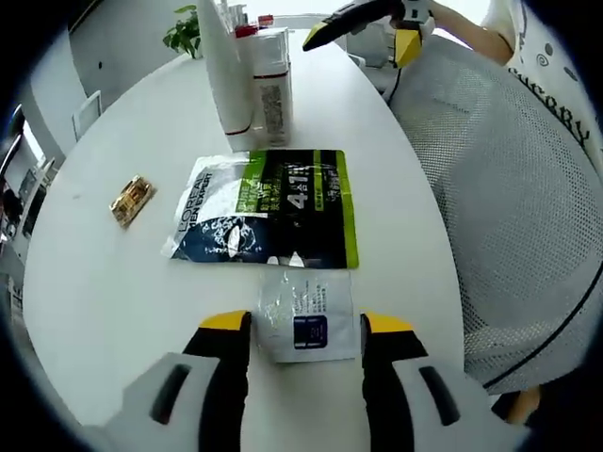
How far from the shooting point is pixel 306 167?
7.09 inches

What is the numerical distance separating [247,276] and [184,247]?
0.202 feet

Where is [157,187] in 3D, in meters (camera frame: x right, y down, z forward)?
(-0.167, -0.042, 0.175)

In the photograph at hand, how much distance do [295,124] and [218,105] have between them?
0.347ft

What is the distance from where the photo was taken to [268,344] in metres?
0.112

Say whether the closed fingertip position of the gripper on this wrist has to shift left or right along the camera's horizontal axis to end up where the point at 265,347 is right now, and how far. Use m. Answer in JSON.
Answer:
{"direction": "left", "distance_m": 0.024}

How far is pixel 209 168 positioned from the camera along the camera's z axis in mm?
183

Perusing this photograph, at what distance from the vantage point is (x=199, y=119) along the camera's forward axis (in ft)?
0.787

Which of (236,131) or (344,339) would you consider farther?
(236,131)

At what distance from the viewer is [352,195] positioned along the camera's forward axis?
0.552 ft

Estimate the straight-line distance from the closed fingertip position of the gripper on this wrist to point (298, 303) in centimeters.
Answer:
0.3

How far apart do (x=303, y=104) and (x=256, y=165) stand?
0.143m

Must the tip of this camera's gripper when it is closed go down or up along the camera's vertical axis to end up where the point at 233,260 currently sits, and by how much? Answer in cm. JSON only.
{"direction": "up", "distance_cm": 2.5}

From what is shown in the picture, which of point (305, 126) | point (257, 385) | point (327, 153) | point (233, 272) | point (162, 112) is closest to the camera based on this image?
point (257, 385)

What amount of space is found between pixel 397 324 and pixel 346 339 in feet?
0.156

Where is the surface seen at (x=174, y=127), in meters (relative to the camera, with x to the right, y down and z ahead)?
(-0.208, -0.155, 0.236)

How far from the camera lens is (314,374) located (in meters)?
0.102

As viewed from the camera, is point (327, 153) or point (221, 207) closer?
point (221, 207)

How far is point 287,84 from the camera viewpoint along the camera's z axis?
0.461ft

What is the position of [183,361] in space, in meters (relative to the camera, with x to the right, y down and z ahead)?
(-0.049, 0.054, 0.054)

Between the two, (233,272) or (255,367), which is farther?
(233,272)

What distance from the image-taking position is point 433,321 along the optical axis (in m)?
0.116

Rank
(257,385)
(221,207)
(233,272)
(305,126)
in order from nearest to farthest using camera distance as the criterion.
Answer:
(257,385) < (233,272) < (221,207) < (305,126)

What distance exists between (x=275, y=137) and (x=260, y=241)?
11.1cm

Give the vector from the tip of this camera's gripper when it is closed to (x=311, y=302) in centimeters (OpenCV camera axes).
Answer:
(0.6, 0.1, 0.2)

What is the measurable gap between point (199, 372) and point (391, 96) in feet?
1.250

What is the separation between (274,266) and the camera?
0.137 metres
